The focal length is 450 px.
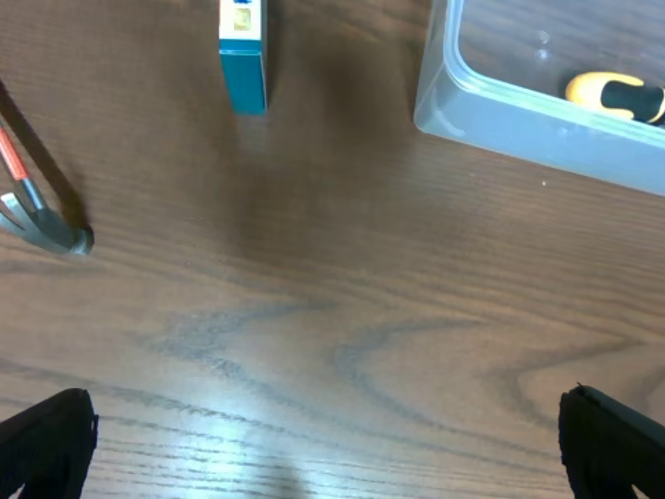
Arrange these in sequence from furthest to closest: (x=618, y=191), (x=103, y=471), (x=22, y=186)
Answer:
(x=618, y=191) → (x=103, y=471) → (x=22, y=186)

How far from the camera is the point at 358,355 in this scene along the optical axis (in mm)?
289

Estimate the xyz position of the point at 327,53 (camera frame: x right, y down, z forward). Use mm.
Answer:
(-3, -133, 305)

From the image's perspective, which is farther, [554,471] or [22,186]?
[554,471]

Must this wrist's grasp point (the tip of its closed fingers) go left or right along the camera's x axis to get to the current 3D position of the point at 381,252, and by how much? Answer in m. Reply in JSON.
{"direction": "right", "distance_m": 0.032}

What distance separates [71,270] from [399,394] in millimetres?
218

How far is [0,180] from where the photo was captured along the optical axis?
273mm

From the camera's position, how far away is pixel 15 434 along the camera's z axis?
71 millimetres

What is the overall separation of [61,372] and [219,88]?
20.0 centimetres

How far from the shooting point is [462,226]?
30.5 cm

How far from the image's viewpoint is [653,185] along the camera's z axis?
0.303 metres

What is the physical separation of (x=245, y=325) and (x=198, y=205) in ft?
0.265

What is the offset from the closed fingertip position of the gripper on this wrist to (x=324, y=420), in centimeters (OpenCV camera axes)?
(-0.5, 7.4, 18.8)

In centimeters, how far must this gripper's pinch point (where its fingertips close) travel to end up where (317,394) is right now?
19.7

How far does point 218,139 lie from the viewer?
0.291 metres

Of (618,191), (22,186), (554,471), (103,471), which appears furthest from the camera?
(618,191)

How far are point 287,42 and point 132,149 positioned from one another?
12.4 centimetres

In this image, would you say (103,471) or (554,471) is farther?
(554,471)

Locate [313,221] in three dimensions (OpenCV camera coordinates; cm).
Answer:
(-1.2, -1.8, 29.4)

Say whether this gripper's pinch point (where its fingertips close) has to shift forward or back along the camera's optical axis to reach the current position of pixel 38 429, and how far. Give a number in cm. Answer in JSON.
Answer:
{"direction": "back", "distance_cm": 2.0}

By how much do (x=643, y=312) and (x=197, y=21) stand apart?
1.207ft

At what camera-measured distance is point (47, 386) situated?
26.6 cm

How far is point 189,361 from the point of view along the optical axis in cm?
27.7

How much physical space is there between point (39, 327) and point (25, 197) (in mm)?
79

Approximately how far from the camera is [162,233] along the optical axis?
282 mm

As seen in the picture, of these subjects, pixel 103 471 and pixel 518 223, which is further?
pixel 518 223

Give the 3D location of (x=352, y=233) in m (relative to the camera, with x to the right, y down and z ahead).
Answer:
(0.013, -0.010, 0.296)
